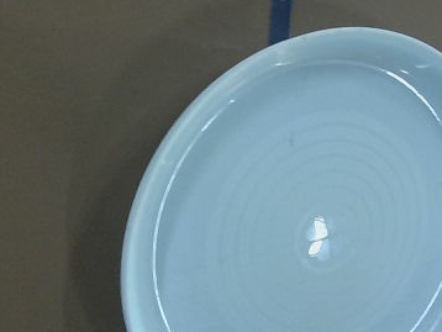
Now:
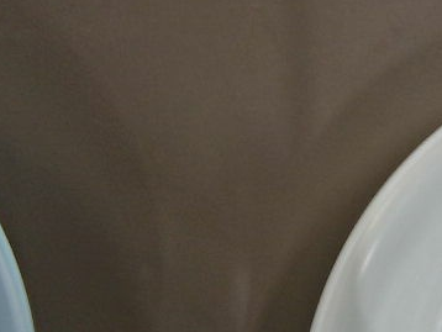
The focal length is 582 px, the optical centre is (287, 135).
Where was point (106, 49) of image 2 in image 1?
out of view
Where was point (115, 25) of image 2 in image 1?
out of view
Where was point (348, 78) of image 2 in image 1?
out of view
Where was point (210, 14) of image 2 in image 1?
out of view
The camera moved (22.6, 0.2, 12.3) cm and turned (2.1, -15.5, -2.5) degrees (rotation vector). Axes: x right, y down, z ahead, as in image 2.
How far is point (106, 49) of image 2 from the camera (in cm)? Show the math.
Match in image 1: out of view, so can't triangulate
Estimated depth ≈ 13.7 cm
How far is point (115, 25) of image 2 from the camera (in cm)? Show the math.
Match in image 1: out of view, so can't triangulate
Estimated depth ≈ 13.6 cm
